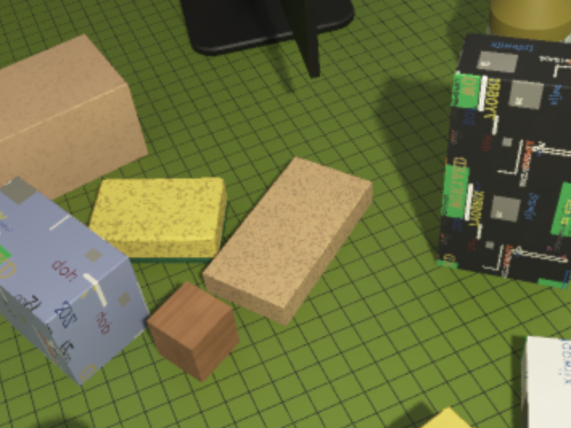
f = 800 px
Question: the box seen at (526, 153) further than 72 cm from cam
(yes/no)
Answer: No.

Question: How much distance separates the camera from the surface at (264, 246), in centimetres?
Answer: The surface at (264, 246) sits about 60.2 cm away.

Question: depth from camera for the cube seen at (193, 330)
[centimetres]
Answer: I'd say 53.3 cm.

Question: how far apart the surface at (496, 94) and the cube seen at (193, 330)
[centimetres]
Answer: ~24.3 cm

